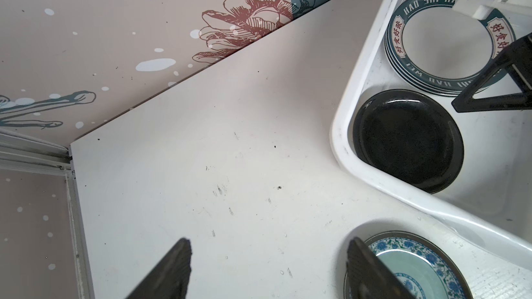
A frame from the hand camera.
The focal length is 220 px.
- Taking min over x of the image's centre point and the black plate seen at (408, 139), which would be picked, the centre or the object?
= the centre
- Would cropping away the left half of this picture keep the part of the teal patterned plate seen at (425, 270) in view?
= yes
- Which way, right or left, is the correct direction to pan the camera to centre the teal patterned plate seen at (425, 270)?
= right
